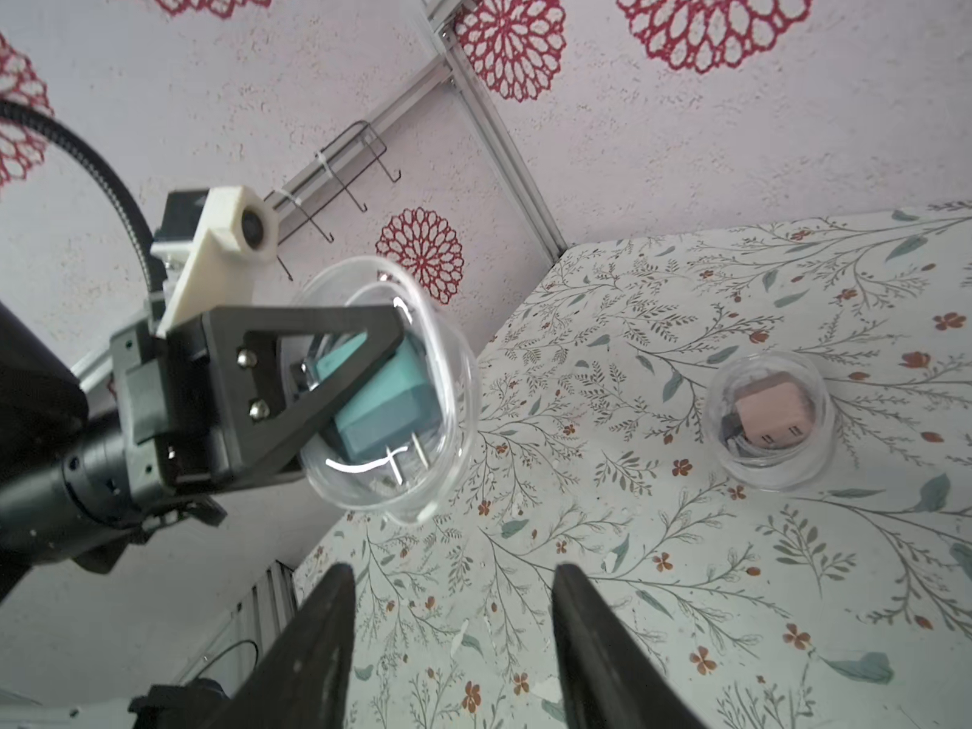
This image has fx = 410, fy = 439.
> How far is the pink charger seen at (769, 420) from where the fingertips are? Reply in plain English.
I'd put it at 12.6 inches.
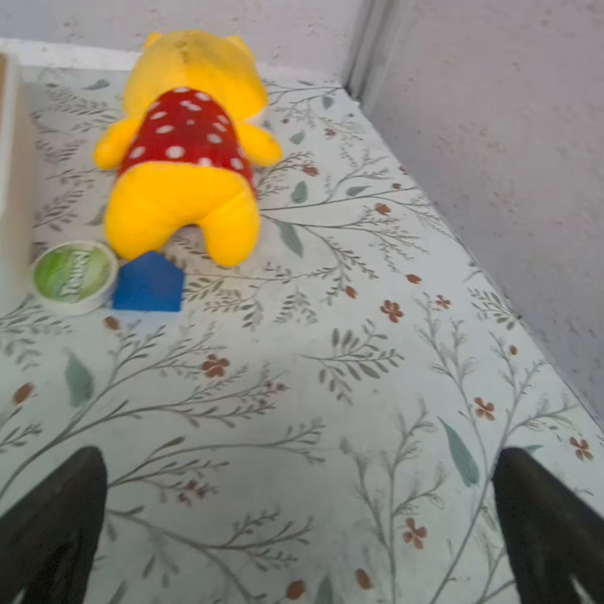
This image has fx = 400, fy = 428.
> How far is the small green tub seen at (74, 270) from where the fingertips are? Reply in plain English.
I'd put it at 7.9 inches.
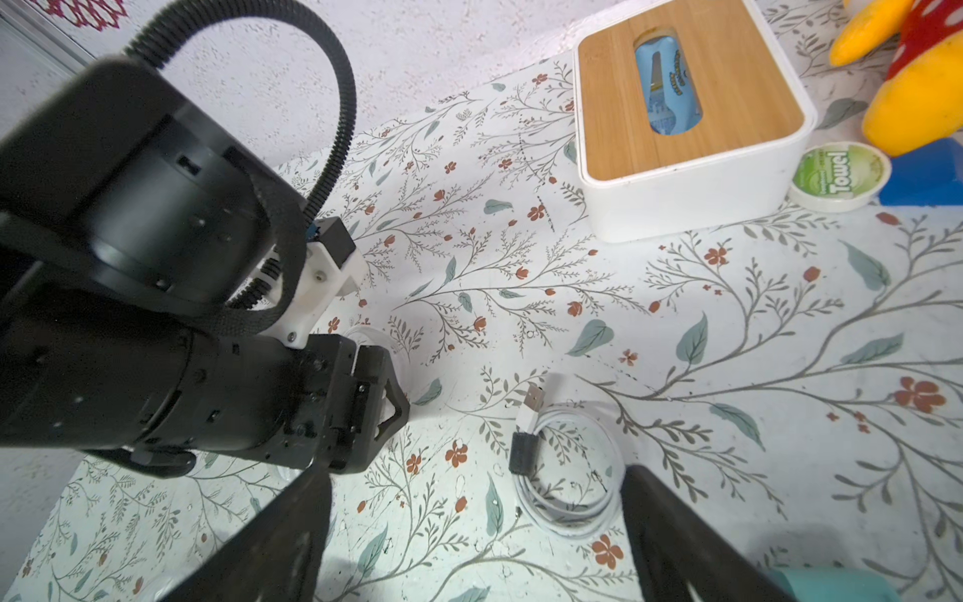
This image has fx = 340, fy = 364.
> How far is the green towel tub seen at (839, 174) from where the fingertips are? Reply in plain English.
I'd put it at 10.9 inches.
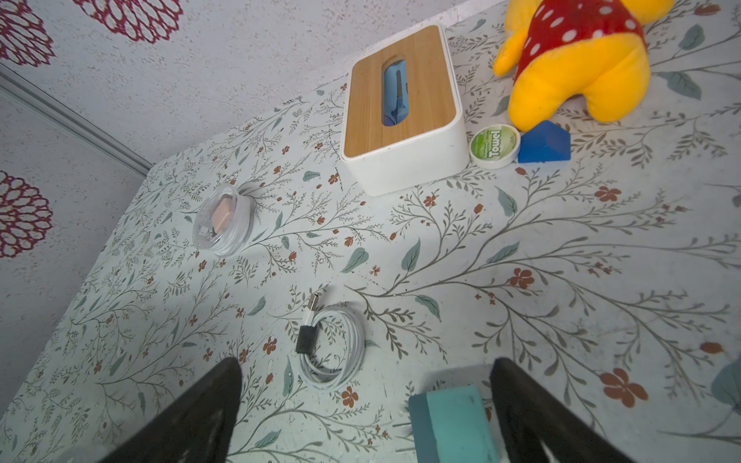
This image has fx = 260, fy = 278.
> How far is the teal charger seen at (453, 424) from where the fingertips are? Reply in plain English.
I'd put it at 4.0 inches.
